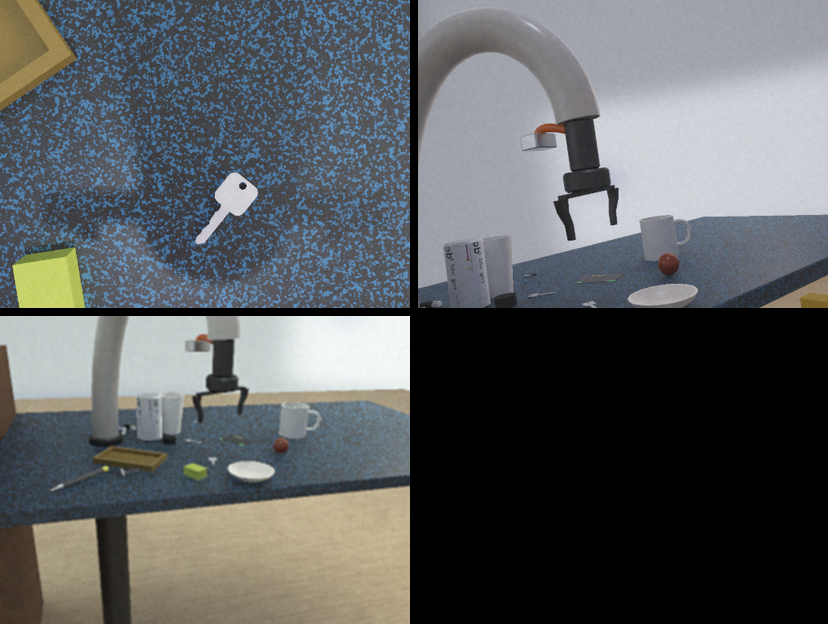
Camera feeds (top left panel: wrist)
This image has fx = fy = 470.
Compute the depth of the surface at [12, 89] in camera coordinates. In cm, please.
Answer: 23.2 centimeters.
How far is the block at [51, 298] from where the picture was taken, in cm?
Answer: 23.1 centimeters.
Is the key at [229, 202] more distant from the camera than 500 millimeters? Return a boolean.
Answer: False
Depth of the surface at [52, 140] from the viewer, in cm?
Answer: 24.8 centimeters.
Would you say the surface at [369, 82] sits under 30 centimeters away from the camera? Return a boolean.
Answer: True
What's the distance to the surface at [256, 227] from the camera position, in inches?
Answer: 10.0 inches.
